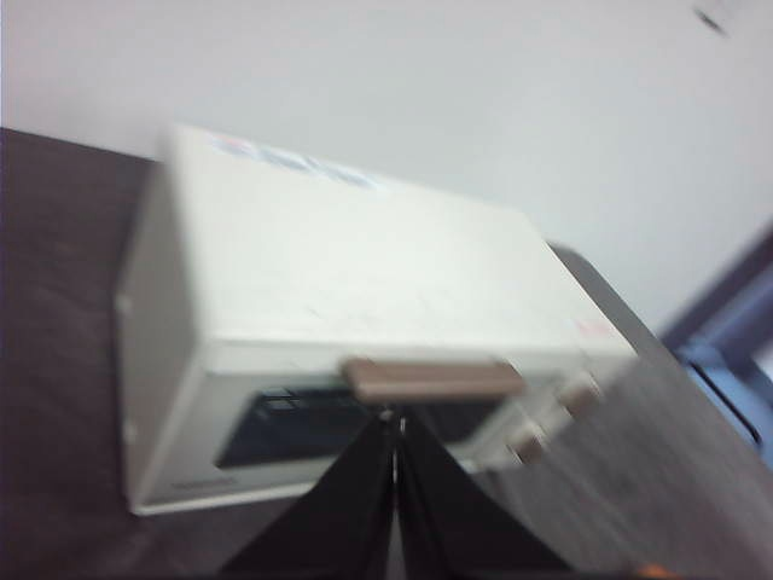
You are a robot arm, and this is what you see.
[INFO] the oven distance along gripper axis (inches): 8.9
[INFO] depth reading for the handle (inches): 13.0
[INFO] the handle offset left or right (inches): 0.9 right
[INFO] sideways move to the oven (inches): 0.8 left
